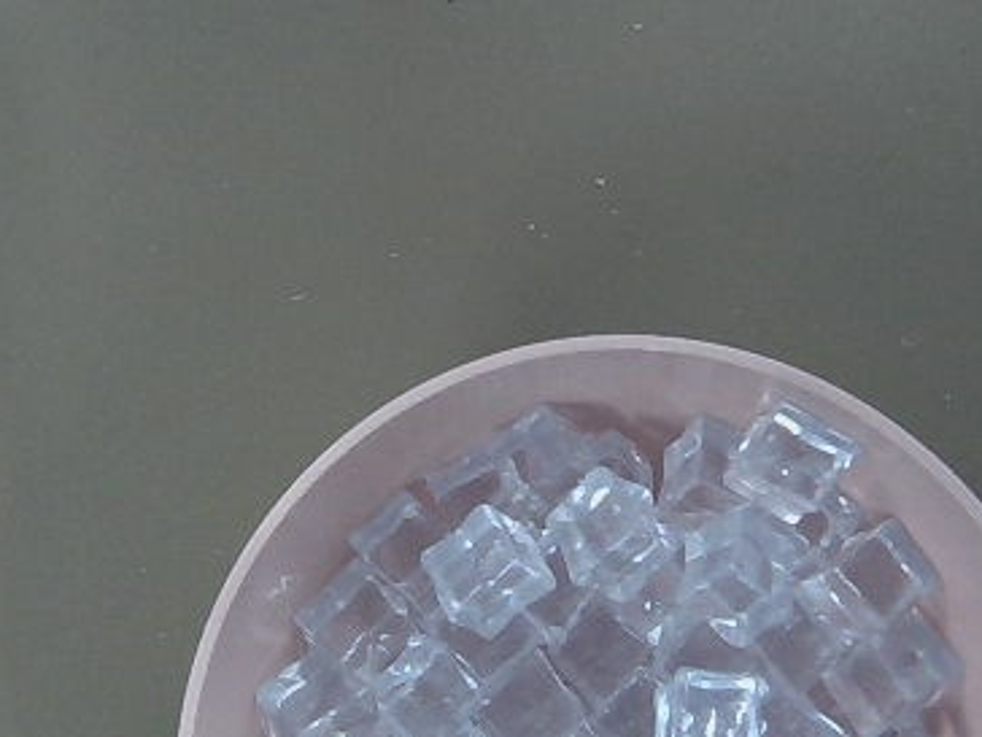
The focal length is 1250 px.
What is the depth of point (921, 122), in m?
0.38
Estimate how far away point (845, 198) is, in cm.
37.5
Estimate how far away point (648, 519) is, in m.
0.31
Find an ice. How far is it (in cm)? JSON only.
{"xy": [486, 570], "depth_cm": 31.0}
